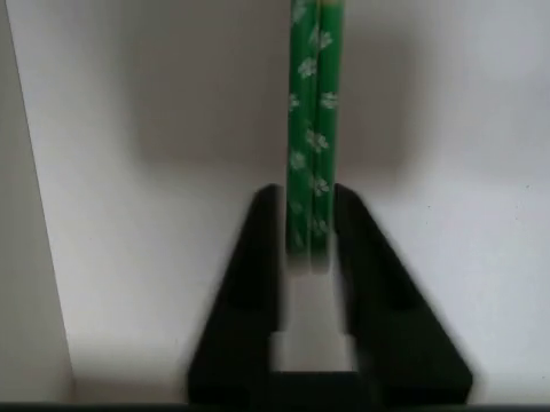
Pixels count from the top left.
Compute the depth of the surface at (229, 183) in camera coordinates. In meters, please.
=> The camera is 0.154 m from the surface at (229, 183).
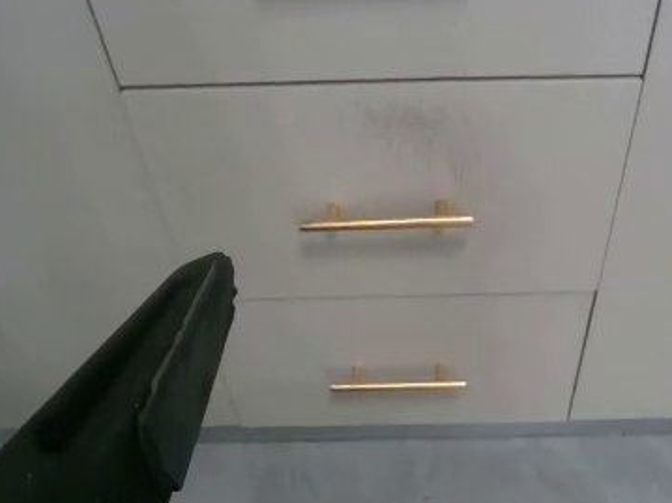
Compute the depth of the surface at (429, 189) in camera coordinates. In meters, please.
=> The camera is 0.527 m from the surface at (429, 189).
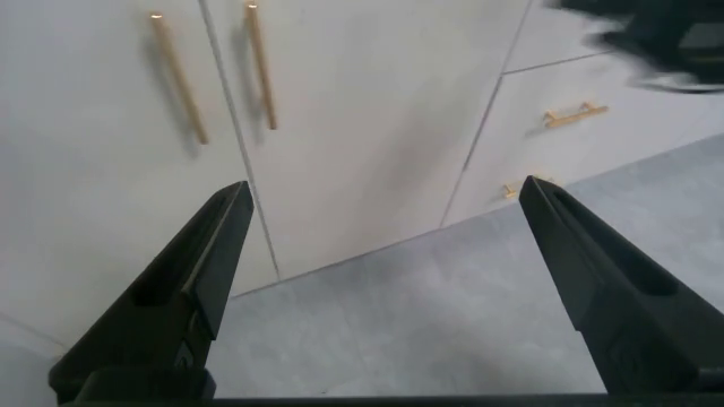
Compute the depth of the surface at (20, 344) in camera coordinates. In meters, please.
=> The camera is 0.611 m from the surface at (20, 344).
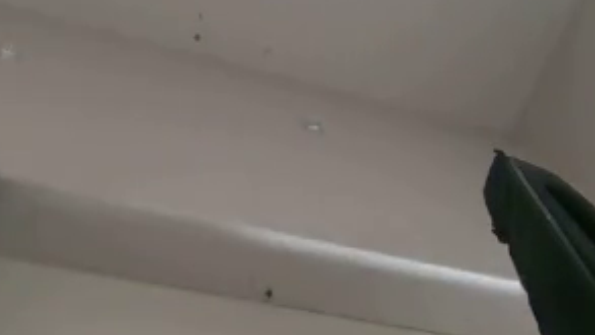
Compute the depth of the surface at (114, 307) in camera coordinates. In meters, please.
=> The camera is 0.146 m from the surface at (114, 307).
